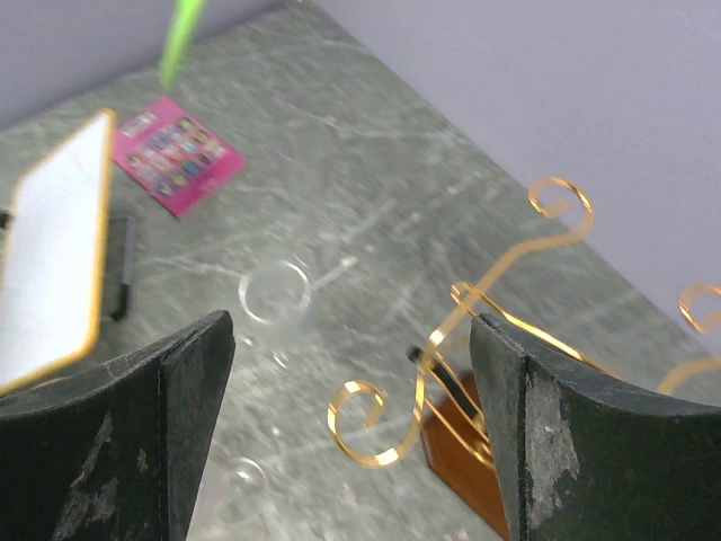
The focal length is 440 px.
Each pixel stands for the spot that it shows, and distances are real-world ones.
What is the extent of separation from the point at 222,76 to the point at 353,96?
0.733 ft

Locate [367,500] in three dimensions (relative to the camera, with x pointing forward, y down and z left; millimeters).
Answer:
(471, 250, 1)

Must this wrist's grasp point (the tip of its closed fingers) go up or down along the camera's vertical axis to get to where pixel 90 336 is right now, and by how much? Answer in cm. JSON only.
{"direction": "down", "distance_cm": 4.6}

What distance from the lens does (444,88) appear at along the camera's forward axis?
68.6cm

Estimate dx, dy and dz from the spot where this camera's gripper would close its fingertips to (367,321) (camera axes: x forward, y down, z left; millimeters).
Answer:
(411, 52, -2)

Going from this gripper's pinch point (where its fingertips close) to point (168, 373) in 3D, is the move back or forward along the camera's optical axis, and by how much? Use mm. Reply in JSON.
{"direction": "back", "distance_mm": 50}

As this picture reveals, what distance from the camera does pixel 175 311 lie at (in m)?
0.555

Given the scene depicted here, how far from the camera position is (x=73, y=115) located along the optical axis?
2.262 ft

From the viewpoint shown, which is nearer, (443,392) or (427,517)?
(427,517)

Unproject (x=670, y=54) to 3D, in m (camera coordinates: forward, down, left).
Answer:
(0.409, -0.198, -0.282)

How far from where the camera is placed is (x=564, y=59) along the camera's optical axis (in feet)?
1.636

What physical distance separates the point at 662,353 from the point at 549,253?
0.614ft

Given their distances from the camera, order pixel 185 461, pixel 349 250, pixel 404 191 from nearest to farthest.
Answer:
pixel 185 461, pixel 349 250, pixel 404 191

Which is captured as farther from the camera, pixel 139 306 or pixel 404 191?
pixel 404 191

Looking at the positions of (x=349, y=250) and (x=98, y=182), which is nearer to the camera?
(x=98, y=182)

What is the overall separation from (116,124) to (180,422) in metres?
0.722

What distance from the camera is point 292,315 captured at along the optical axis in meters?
0.379

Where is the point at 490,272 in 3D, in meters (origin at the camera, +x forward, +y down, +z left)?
(0.598, 0.007, -0.164)

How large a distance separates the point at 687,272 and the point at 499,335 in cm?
53.0

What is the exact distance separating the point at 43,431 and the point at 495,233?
611 mm

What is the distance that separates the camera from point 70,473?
6.7 cm

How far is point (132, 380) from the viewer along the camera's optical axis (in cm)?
8.6

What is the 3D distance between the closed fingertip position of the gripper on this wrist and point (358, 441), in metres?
0.391

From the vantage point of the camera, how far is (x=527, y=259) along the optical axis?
608mm

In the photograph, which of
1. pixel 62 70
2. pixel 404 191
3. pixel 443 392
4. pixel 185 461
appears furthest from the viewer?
pixel 62 70

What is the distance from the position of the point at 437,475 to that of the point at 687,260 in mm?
381

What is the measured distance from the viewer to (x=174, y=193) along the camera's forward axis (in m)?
0.626
